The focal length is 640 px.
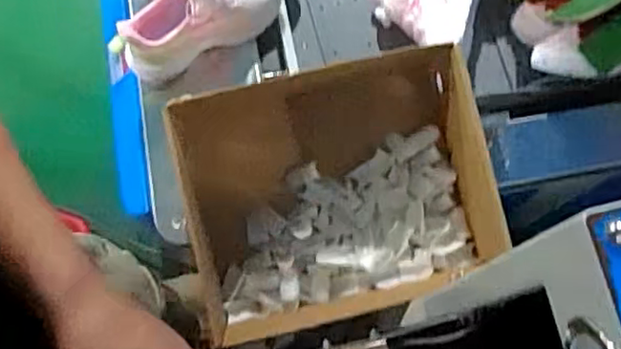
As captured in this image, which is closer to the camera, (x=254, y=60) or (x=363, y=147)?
(x=363, y=147)

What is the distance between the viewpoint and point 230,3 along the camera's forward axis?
766mm

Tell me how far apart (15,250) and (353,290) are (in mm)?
425

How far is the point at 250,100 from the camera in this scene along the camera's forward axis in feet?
2.390

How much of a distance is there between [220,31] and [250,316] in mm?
342

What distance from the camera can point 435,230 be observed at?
0.755m

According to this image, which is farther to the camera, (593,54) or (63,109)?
(63,109)

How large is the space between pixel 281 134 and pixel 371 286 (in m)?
0.201

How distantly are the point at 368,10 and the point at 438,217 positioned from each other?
0.358 m

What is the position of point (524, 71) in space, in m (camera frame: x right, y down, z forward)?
(0.281, -0.136, 0.846)

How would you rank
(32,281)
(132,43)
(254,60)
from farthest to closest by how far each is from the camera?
(254,60) > (132,43) > (32,281)

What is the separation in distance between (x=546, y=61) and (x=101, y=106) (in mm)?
1594

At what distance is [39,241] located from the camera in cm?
39.6

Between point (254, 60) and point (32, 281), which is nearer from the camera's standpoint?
point (32, 281)

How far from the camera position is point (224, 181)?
74.9 centimetres

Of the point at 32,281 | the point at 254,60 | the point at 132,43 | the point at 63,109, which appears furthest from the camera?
the point at 63,109

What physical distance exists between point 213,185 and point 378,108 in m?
0.213

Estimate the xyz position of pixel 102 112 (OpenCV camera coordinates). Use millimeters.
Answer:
(-681, -203, 2082)

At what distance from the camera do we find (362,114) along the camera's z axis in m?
0.757

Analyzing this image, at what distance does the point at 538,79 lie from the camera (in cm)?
81.6

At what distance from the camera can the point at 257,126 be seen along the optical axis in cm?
74.3

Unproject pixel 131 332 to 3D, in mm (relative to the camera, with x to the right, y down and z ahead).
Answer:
(-108, 94, 392)

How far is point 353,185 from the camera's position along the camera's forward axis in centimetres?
76.4
